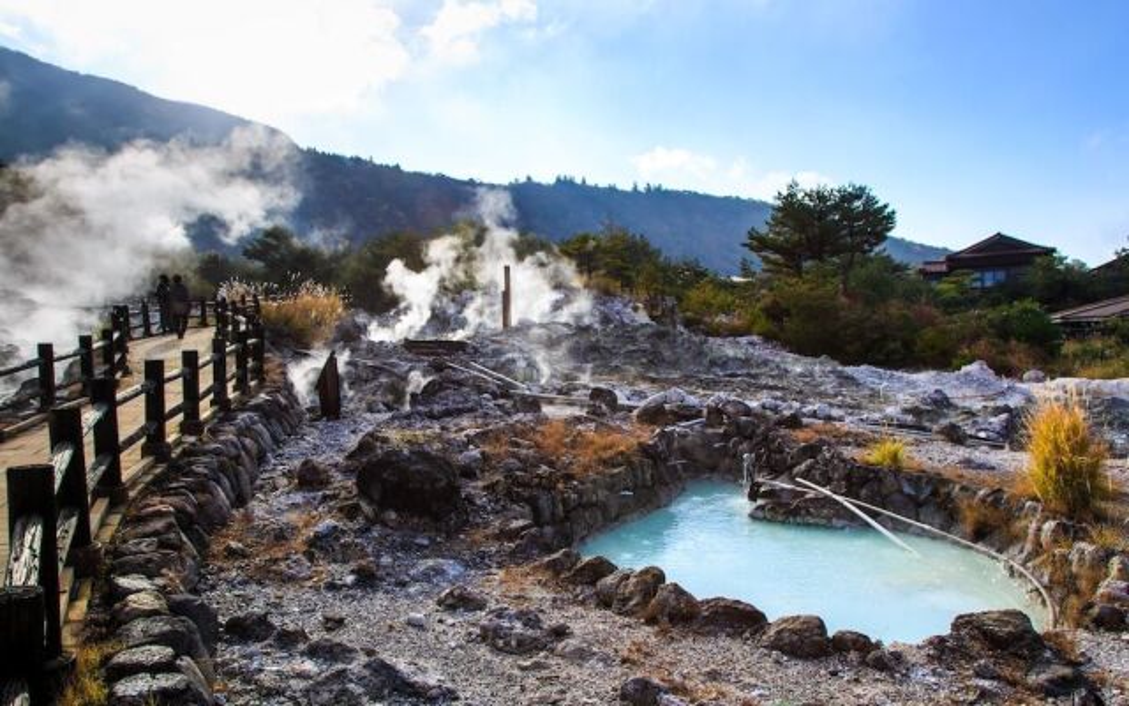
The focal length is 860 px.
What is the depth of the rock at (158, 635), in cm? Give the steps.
Edge pixels: (116, 633), (206, 647)
Actual size ≈ 38.3 cm
Apparent size = √((206 − 116)² + (647 − 633)²) = 91 px
Depth = focal length × actual size ÷ apparent size = 860 × 38.3 ÷ 91 = 362.0 cm
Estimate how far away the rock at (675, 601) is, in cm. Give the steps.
Edge pixels: (644, 610), (700, 610)
Actual size ≈ 33.2 cm
Apparent size = 700 − 644 = 56 px
Depth = focal length × actual size ÷ apparent size = 860 × 33.2 ÷ 56 = 509.9 cm
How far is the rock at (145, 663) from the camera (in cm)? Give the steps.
Edge pixels: (105, 668), (176, 654)
Actual size ≈ 27.8 cm
Apparent size = √((176 − 105)² + (668 − 654)²) = 72 px
Depth = focal length × actual size ÷ apparent size = 860 × 27.8 ÷ 72 = 332.1 cm
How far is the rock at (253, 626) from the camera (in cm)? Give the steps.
Edge pixels: (223, 629), (277, 626)
Actual size ≈ 27.6 cm
Apparent size = √((277 − 223)² + (629 − 626)²) = 54 px
Depth = focal length × actual size ÷ apparent size = 860 × 27.6 ÷ 54 = 439.6 cm
